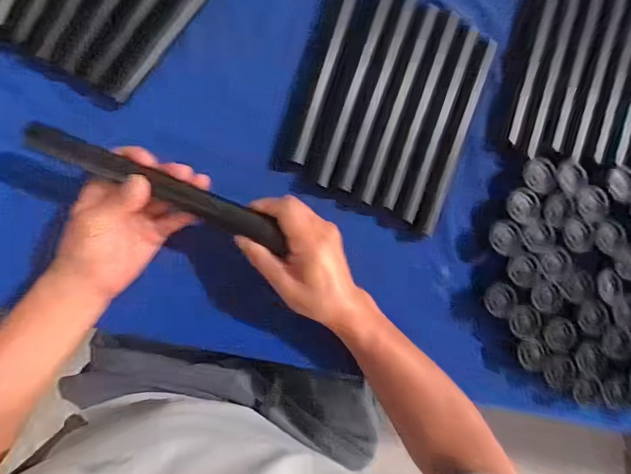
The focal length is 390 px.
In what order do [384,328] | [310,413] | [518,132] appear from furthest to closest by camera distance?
1. [310,413]
2. [518,132]
3. [384,328]

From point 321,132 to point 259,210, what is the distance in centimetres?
11.8

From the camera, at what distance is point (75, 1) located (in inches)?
14.79

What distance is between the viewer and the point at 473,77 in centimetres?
42.3

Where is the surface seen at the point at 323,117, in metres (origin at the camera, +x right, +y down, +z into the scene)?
(0.009, -0.125, 0.411)

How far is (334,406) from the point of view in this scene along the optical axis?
496 mm

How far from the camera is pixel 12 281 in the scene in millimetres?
396

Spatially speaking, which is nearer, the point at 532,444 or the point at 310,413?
the point at 310,413

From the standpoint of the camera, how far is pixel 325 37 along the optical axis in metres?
0.41

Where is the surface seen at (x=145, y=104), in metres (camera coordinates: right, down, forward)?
(-0.173, -0.135, 0.398)

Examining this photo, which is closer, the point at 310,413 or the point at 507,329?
the point at 507,329

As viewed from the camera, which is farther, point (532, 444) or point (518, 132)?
point (532, 444)

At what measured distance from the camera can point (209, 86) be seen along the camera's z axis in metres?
0.41

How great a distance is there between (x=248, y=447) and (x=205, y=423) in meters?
0.07

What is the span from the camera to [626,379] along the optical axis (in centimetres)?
44.2

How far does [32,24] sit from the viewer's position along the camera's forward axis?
0.37 metres

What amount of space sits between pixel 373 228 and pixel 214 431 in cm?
25.3

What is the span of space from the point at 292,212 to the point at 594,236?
1.121 ft

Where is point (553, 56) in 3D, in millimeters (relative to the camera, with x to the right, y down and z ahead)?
(259, -197, 428)

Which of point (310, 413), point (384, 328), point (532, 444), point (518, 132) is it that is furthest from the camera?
point (532, 444)

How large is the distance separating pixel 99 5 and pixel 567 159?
0.51 m

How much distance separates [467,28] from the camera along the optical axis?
41.8 centimetres

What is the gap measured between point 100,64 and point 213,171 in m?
0.15
